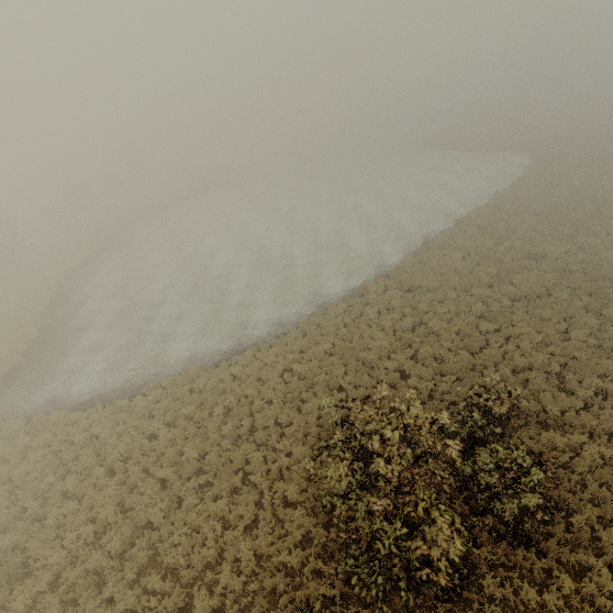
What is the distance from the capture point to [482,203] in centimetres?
2999

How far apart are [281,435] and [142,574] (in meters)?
5.79

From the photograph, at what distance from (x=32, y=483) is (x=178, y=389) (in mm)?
5779

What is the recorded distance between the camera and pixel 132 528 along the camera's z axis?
38.1 ft

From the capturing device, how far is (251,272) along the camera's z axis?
27160 millimetres

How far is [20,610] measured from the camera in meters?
9.95

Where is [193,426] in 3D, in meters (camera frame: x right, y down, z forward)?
(-4.52, 4.87, 14.33)

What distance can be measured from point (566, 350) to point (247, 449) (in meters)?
13.3

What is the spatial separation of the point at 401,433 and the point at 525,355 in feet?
32.9

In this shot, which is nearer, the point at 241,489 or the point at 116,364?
the point at 241,489

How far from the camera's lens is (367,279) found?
893 inches

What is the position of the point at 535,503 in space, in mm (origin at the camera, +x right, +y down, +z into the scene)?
(5662, 4865, 8247)

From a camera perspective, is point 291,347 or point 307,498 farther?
point 291,347

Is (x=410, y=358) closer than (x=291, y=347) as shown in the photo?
Yes

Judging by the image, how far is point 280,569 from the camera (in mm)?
9359

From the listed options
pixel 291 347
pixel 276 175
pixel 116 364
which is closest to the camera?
pixel 291 347

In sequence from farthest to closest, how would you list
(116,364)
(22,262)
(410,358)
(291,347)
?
1. (22,262)
2. (116,364)
3. (291,347)
4. (410,358)

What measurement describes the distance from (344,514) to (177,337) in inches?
658
